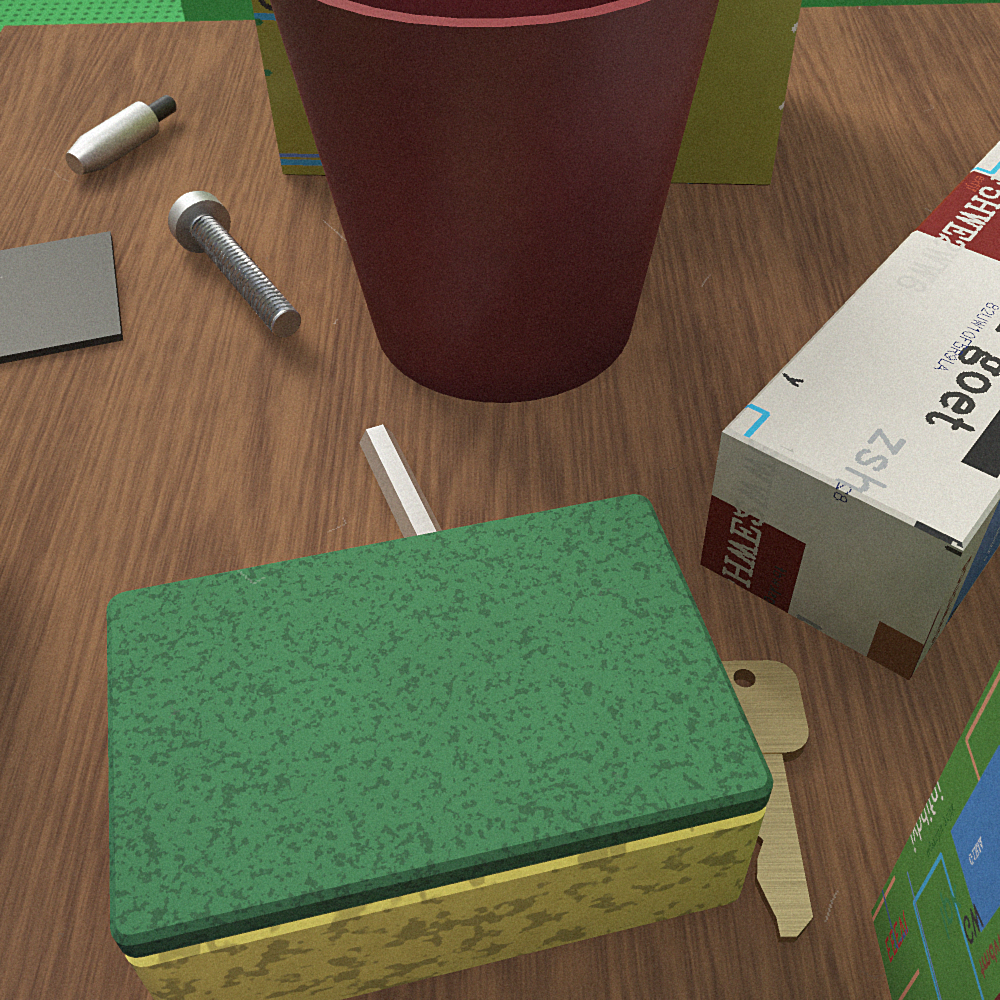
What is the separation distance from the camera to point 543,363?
0.26 meters

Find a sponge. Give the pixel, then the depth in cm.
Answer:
(420, 758), 16.4 cm

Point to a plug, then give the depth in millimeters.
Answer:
(118, 135), 336 millimeters

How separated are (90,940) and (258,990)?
0.117 feet

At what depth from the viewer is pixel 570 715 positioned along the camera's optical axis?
0.552 feet

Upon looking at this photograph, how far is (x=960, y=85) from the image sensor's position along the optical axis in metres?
0.36

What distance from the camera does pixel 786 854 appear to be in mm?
190

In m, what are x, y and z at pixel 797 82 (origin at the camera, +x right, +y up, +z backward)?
(0.093, 0.130, -0.365)

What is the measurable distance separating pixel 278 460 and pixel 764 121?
0.16 meters

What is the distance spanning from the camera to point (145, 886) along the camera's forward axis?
152mm

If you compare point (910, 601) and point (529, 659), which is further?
point (910, 601)

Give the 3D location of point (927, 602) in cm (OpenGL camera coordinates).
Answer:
(7.3, -1.7, -19.9)

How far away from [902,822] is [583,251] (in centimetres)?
12.2

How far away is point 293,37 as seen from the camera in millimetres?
212

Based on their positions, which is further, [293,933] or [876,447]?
[876,447]

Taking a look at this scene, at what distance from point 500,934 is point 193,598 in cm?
7.0

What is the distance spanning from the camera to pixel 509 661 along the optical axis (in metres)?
0.17

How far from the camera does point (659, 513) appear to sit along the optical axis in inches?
9.62

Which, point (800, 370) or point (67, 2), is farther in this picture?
point (67, 2)
